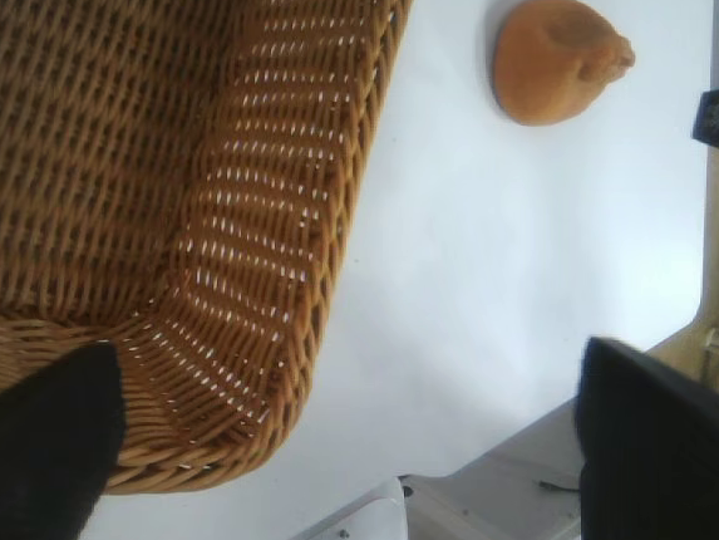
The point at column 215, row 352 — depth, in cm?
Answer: It's 26.1 cm away.
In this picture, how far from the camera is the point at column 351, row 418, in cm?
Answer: That's 38.8 cm.
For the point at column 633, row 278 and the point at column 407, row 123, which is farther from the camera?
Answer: I'd go with the point at column 633, row 278.
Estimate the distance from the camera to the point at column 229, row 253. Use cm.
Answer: 26.9 cm.
